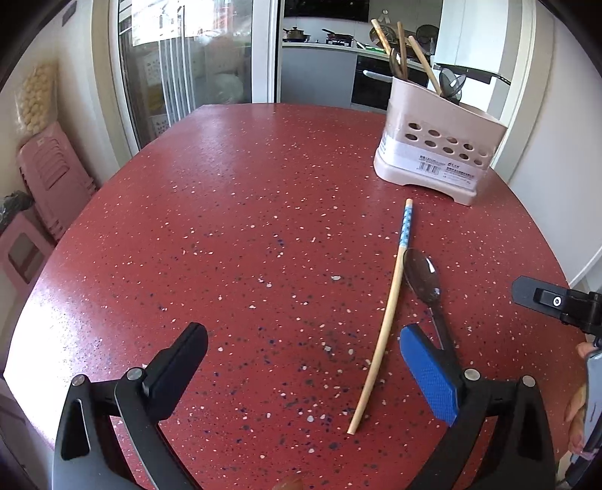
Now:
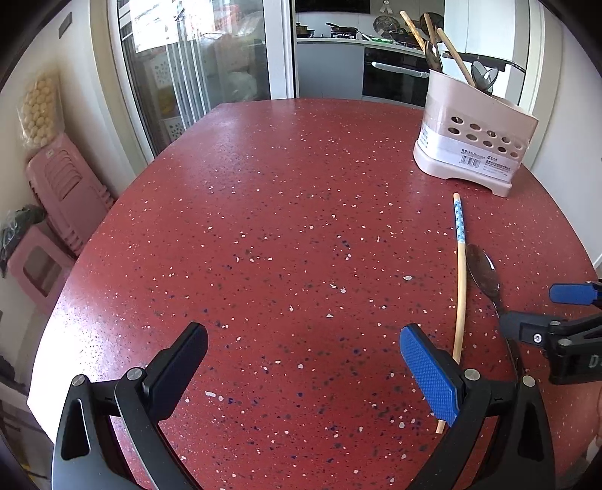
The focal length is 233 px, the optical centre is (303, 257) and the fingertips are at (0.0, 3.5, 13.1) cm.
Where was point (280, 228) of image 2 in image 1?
[225, 226]
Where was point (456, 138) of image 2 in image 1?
[414, 144]
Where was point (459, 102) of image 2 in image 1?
[417, 109]
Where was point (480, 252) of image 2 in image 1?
[422, 257]
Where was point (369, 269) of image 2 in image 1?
[298, 267]
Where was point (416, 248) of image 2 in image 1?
[352, 250]
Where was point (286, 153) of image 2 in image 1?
[249, 156]
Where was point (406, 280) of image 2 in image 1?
[334, 280]
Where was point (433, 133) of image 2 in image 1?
[390, 139]
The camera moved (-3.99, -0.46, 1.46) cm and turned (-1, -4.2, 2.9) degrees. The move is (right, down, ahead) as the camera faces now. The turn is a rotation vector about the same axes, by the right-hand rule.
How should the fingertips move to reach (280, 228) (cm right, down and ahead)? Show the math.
Match in image 1: (225, 226)
Lens distortion: too large to triangulate
Depth ≈ 20.0 cm
Right of the camera = (x − centre x) × depth / focal length = (280 − 303) × 20.0 / 233 = -2.0 cm
Down from the camera = (y − centre y) × depth / focal length = (228 − 257) × 20.0 / 233 = -2.5 cm
From the fingertips = (right, down, depth) − fingertips = (-2.0, -2.5, 20.0) − (0.0, 3.5, 13.1) = (-2.0, -6.0, 6.9) cm
Between the fingers? no
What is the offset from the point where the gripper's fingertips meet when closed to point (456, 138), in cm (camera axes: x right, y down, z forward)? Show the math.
Match in image 1: (414, 144)
Lens distortion: too large to triangulate
Depth ≈ 20.4 cm
Right of the camera ≈ 18.2 cm
Down from the camera ≈ -14.1 cm
From the fingertips = (right, down, depth) − fingertips = (18.2, -14.1, 20.4) − (0.0, 3.5, 13.1) = (18.2, -17.6, 7.3) cm
Between the fingers? no
